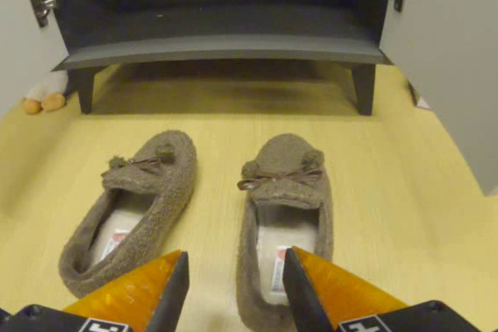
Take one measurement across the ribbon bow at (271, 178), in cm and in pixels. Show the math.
True size ≈ 7.6 cm
Edges: (238, 182), (322, 174)
Size in pixels = sqrt((322 - 238)^2 + (182 - 174)^2) = 84 px
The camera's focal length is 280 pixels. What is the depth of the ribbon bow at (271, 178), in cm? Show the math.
Distance = focal length * true size / size in pixels = 280 * 7.6 / 84 = 25.3 cm
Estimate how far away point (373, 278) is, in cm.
21.9
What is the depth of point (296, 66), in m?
0.518
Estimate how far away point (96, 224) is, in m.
0.229
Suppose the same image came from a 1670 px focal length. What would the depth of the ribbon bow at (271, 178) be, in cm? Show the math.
Distance = focal length * true size / size in pixels = 1670 * 7.6 / 84 = 151.1 cm
